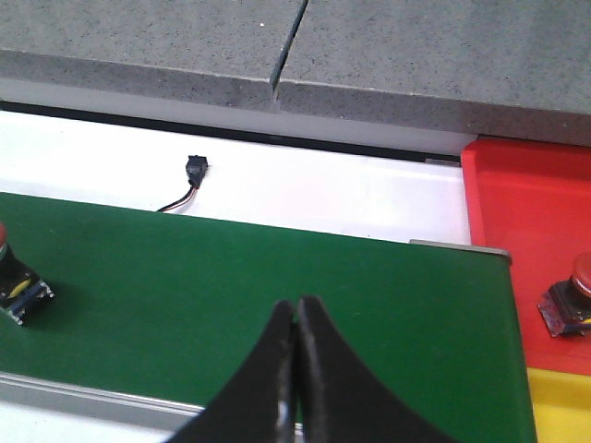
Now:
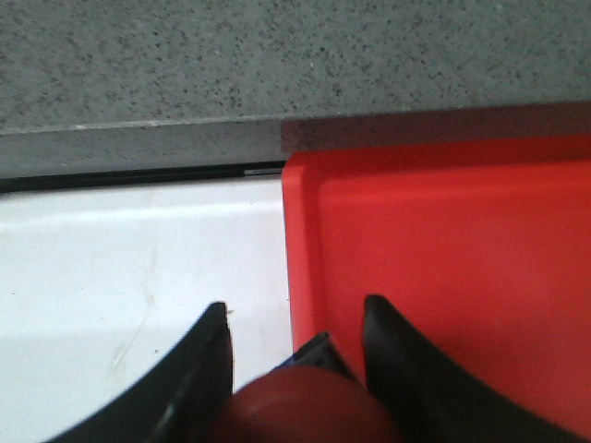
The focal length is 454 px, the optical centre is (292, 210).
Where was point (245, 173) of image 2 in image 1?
[426, 160]
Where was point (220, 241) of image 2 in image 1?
[410, 190]
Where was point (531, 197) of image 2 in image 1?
out of view
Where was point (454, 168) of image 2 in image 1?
[573, 176]
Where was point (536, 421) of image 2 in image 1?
on the gripper
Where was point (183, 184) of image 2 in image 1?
[386, 158]
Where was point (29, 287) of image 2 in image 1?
[288, 190]
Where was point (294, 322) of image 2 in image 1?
[471, 222]
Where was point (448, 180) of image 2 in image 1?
[568, 183]
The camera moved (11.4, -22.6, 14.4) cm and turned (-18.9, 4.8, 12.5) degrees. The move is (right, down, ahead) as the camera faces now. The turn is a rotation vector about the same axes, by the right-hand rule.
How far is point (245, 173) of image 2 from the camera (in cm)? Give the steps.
Same point in image 1: (426, 160)
Lens distortion: small
Corrected for the turn = (426, 160) rotated by (18.9, -4.8, -12.5) degrees = (365, -27)
Shift in y = -27 − 173 = -200 px
Pixels from centre = -27 − 210 = -237 px
Depth = (focal length × move down − pixels from centre × move ahead) ÷ shift = (454 × (-22.6) − (-237) × 14.4) ÷ (-200) = (-10260.4 − (-3412.8)) ÷ (-200) = -6847.6 ÷ (-200) = 34.2 cm
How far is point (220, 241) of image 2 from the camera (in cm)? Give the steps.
Same point in image 1: (410, 190)
Lens distortion: small
Corrected for the turn = (410, 190) rotated by (18.9, -4.8, -12.5) degrees = (353, 11)
Shift in y = 11 − 241 = -230 px
Pixels from centre = 11 − 210 = -199 px
Depth = (focal length × move down − pixels from centre × move ahead) ÷ shift = (454 × (-22.6) − (-199) × 14.4) ÷ (-230) = (-10260.4 − (-2865.6)) ÷ (-230) = -7394.8 ÷ (-230) = 32.2 cm
